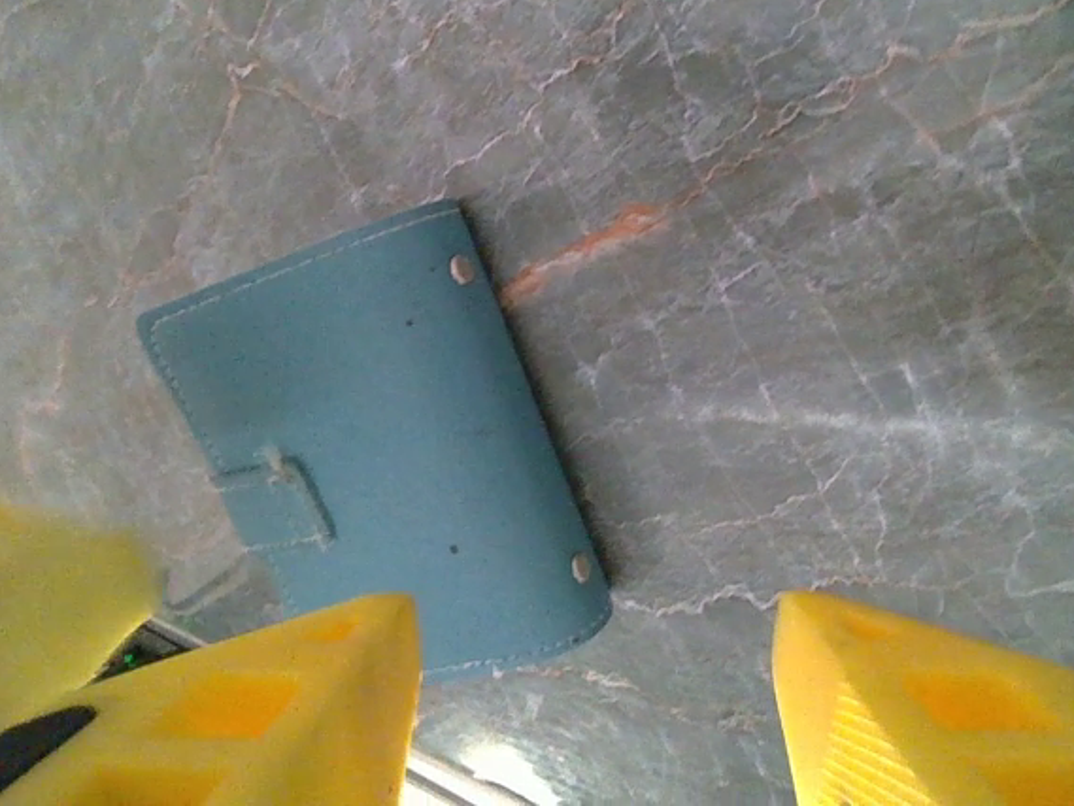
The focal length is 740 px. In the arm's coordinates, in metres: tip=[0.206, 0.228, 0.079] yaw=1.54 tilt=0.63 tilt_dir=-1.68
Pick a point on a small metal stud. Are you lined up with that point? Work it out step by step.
Small metal stud: pixel (461, 267)
Spot straight below the gripper: (793, 423)
Gap right in the image ≈ -0.071 m
Gap up in the image ≈ 0.023 m
Image right, in the arm's axes = (cos(yaw), sin(yaw)) = (cos(1.54), sin(1.54)) = (0.031, 1.000)
Image up, in the arm's axes = (-sin(yaw), cos(yaw)) = (-1.000, 0.031)
Move = gap right · image right + gap up · image up = -0.071 · (0.031, 1.000) + 0.023 · (-1.000, 0.031) = (-0.025, -0.070) m
New position = tip + move = (0.206, 0.228) + (-0.025, -0.070) = (0.181, 0.158) m
Distance to move = √((-0.025)² + (-0.070)²) = 0.074 m
Lined up (within 0.02 m)? 0.074 ≥ 0.02, so no
